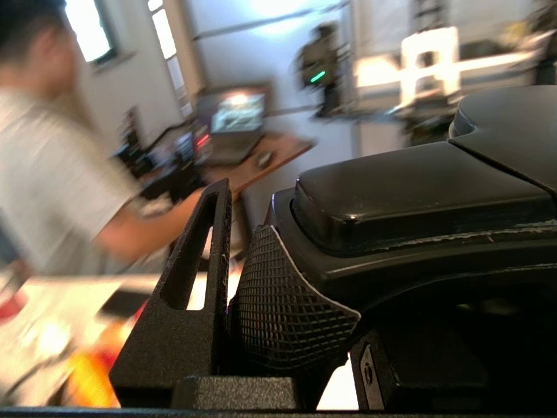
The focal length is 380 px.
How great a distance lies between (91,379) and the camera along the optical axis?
0.514 m

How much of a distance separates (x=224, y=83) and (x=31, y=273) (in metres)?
1.105

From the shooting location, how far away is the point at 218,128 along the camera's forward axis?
1.525 meters

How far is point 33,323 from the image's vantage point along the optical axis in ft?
2.153

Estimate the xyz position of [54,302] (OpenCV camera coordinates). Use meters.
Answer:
(-0.472, 0.197, 0.754)

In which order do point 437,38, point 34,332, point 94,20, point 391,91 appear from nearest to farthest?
point 34,332 < point 437,38 < point 391,91 < point 94,20

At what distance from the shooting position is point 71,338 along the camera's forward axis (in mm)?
656

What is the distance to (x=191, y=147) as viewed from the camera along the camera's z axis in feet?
3.879

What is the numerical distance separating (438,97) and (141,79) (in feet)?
9.284

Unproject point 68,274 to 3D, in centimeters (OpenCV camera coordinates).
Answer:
(-53.3, 16.5, 91.0)

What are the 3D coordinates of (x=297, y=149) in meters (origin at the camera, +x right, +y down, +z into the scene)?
(0.064, -0.209, 1.351)

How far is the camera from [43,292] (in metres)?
0.789

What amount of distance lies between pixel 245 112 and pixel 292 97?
0.257 m

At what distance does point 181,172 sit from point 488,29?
1.658 meters

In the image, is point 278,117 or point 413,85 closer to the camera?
point 413,85

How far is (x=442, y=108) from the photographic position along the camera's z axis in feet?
3.883

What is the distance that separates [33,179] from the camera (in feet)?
2.400

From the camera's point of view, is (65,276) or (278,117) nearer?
(65,276)

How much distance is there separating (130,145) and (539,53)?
51.77 inches

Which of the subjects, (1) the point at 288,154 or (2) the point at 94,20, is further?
(2) the point at 94,20

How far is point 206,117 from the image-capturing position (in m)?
1.514

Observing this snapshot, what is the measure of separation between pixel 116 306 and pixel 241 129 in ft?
3.205

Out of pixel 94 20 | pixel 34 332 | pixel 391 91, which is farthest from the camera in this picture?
pixel 94 20
